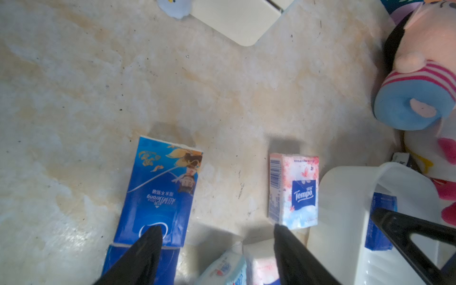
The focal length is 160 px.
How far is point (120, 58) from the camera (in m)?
0.139
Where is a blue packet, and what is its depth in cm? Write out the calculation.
Position in the image: (159, 199)
Opposite edges: (127, 189), (191, 203)
Apparent size = √((191 − 127)² + (203 − 189)²) = 66 px
Actual size ≈ 4.8 cm
Distance from the camera = focal length × actual size / apparent size = 160 × 4.8 / 66 = 11.6 cm
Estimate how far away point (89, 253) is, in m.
0.129
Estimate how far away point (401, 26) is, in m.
0.253
